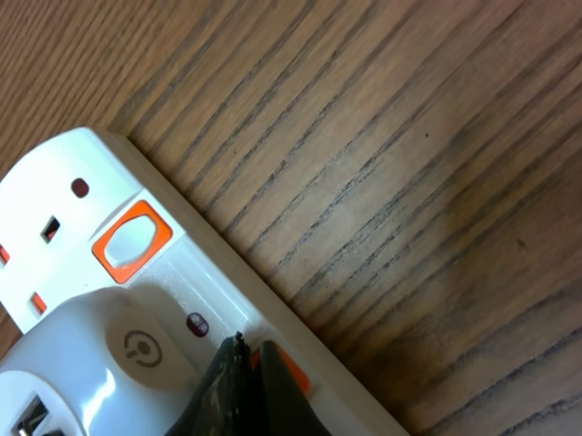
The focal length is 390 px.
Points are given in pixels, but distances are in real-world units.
1. distance from the spot at <85, 374> to the spot at <531, 406>? Tell me briefly.
The distance is about 10.6 cm.
2. For this image, determine the depth of the spot at <193, 200>. Tell me briefly.
It's 12.9 cm away.
3. Is the spot at <440, 194> nearer the camera than the spot at <85, 374>, or is it the reverse? Tell me briefly.
Going with the spot at <85, 374>.
4. What distance separates the spot at <260, 350> from the spot at <491, 302>? Tell me briefly.
Estimated: 6.1 cm.
5. Estimate the camera's range to the spot at <388, 213>. Tell me briefly.
It's about 11.2 cm away.
6. How far off is the spot at <260, 350> from whoever took this picture? Tell me briefly.
I'd say 8.7 cm.
7. Tell me the distance from the viewpoint to the spot at <491, 302>. Tell me briefly.
Its depth is about 10.5 cm.
